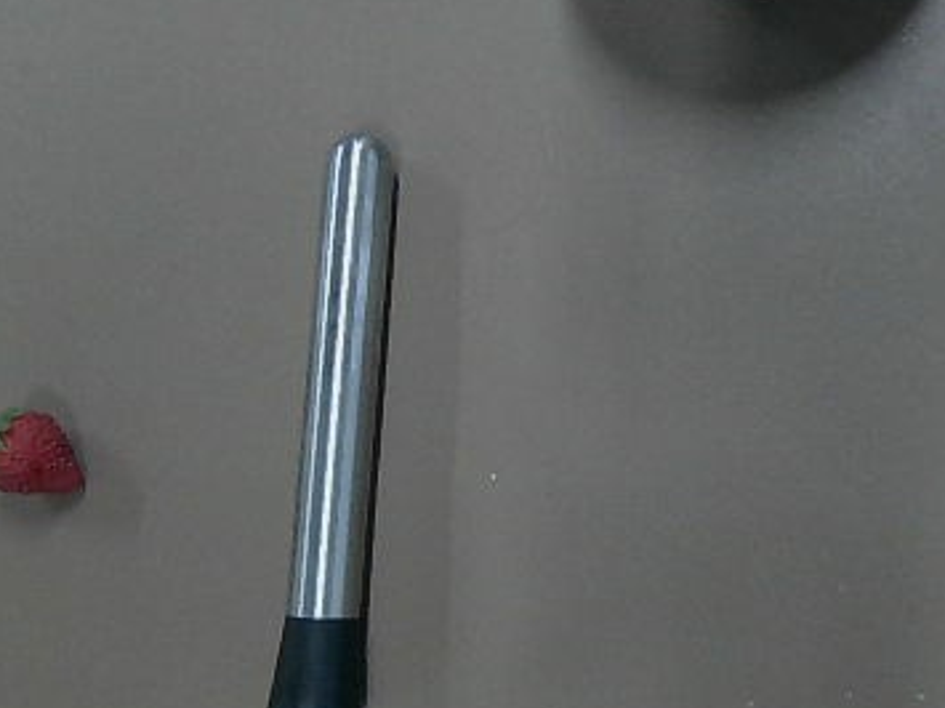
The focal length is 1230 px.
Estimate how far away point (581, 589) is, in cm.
42.1
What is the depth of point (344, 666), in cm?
41.7
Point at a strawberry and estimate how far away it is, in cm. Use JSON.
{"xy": [25, 453], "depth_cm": 44.5}
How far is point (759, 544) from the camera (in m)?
0.411
